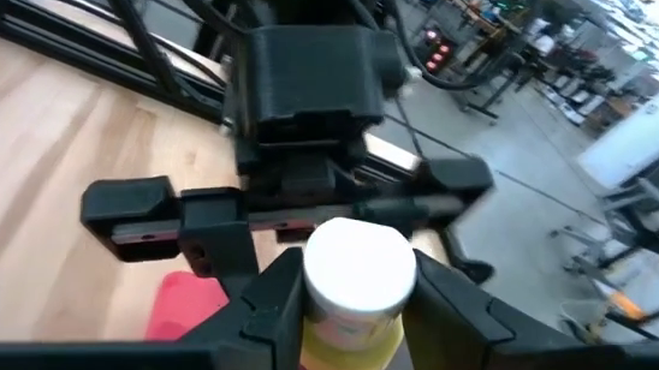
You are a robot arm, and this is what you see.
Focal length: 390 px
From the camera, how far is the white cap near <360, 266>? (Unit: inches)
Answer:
Close to 3.5 inches.
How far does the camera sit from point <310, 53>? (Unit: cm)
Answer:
Maybe 13.7 centimeters.
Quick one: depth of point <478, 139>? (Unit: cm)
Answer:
Somewhere near 430.0 centimeters.
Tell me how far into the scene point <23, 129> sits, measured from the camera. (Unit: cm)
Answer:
39.9 centimeters from the camera.
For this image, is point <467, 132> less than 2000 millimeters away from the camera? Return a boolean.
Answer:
false
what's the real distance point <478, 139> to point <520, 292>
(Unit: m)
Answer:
Roughly 2.101 meters.
